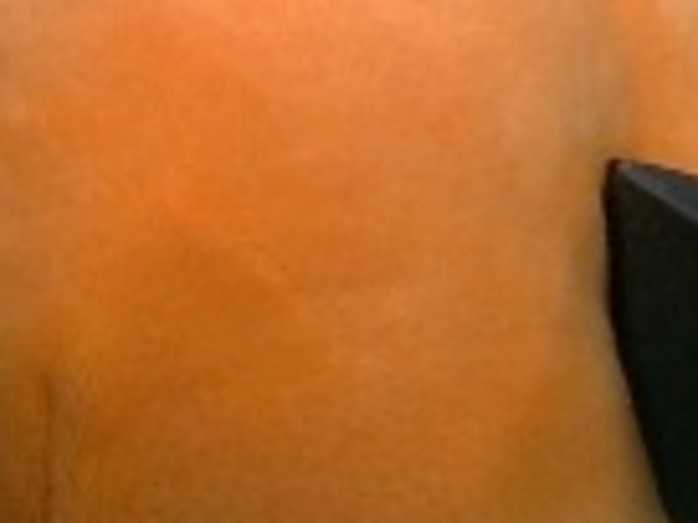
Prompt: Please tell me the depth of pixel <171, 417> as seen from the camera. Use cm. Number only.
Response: 7.8

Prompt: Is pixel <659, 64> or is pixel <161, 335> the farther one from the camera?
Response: pixel <659, 64>

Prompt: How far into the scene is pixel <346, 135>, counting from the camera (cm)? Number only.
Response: 7.9

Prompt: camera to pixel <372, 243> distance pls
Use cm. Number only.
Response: 8.0

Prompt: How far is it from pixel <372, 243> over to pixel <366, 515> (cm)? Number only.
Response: 1.9

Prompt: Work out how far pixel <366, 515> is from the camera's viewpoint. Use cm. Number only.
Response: 7.9

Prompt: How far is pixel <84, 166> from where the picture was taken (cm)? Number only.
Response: 7.8

